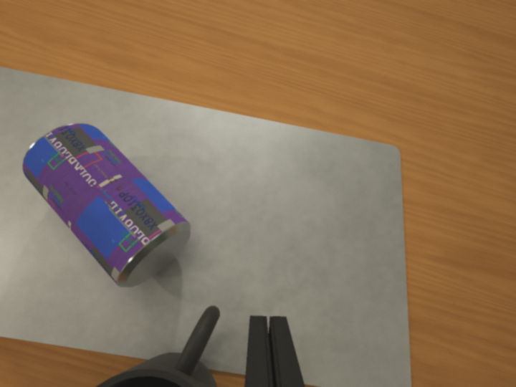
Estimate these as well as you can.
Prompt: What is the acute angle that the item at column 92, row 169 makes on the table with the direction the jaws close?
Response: ~43°

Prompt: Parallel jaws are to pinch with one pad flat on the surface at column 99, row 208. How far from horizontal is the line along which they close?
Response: ~77°

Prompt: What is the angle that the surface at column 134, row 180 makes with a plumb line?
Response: ~47°

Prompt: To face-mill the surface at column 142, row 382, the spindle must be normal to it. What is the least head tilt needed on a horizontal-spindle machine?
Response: ~90°

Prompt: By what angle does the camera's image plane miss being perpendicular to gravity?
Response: ~24°

